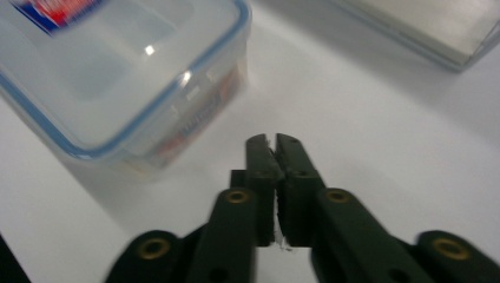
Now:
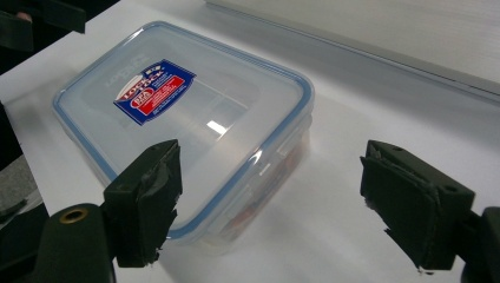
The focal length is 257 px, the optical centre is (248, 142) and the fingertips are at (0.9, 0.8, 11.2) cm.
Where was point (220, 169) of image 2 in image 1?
[144, 89]
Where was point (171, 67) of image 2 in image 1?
out of view
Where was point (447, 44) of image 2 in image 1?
out of view
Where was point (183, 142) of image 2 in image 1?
[103, 59]
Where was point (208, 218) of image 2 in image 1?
[128, 139]
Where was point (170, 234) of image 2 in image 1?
[90, 153]
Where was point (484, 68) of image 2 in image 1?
[415, 14]
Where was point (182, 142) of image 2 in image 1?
[102, 59]
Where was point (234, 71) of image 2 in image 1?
out of view
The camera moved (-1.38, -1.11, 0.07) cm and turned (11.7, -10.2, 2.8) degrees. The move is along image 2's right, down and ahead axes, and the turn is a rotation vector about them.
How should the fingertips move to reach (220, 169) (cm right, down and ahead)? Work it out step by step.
In image 1: (144, 89)
Lens distortion: small
Without the rotation = (144, 89) rotated by (-11.7, 10.2, -2.8) degrees = (195, 147)
Parallax in x = 195 − 220 = -25 px
Pixels from centre = 195 − 248 = -53 px
Depth = (focal length × move right − pixels from centre × move ahead) ÷ parallax = (257 × (-1.38) − (-53) × 0.07) ÷ (-25) = (-354.66 − (-3.71)) ÷ (-25) = -350.95 ÷ (-25) = 14.0 cm
Right of the camera = (x − centre x) × depth ÷ focal length = (220 − 248) × 14.0 ÷ 257 = -1.5 cm
Down from the camera = (y − centre y) × depth ÷ focal length = (169 − 142) × 14.0 ÷ 257 = 1.5 cm
Offset = (right, down, depth) − fingertips = (-1.5, 1.5, 14.0) − (0.9, 0.8, 11.2) = (-2.4, 0.7, 2.8) cm
Between the fingers? no
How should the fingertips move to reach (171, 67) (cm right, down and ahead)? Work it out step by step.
In image 1: out of view, so can't triangulate
Estimated depth ≈ 19.1 cm
Right of the camera = (x − centre x) × depth ÷ focal length = (171 − 248) × 19.1 ÷ 257 = -5.7 cm
Down from the camera = (y − centre y) × depth ÷ focal length = (67 − 142) × 19.1 ÷ 257 = -5.6 cm
Offset = (right, down, depth) − fingertips = (-5.7, -5.6, 19.1) − (0.9, 0.8, 11.2) = (-6.6, -6.4, 7.9) cm
Between the fingers? no
